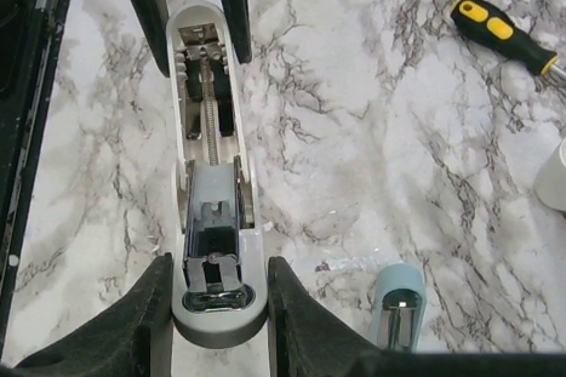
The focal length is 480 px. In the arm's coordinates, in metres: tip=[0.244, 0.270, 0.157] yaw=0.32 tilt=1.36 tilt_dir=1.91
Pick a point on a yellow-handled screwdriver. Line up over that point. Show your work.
Yellow-handled screwdriver: pixel (481, 22)
Spot straight below the gripper: (228, 269)
Offset right in the picture ≈ 0.167 m
Offset up in the picture ≈ 0.229 m
Picture right, in the arm's axes = (cos(yaw), sin(yaw)) = (cos(0.32), sin(0.32)) = (0.949, 0.315)
Picture up, in the arm's axes = (-sin(yaw), cos(yaw)) = (-0.315, 0.949)
Move = offset right * picture right + offset up * picture up = 0.167 * (0.949, 0.315) + 0.229 * (-0.315, 0.949) = (0.086, 0.270) m
New position = tip + move = (0.244, 0.270) + (0.086, 0.270) = (0.330, 0.540) m
Distance to move = sqrt(0.086^2 + 0.270^2) = 0.283 m
Lined up to begin with (within 0.02 m)? 0.283 >= 0.02, so no
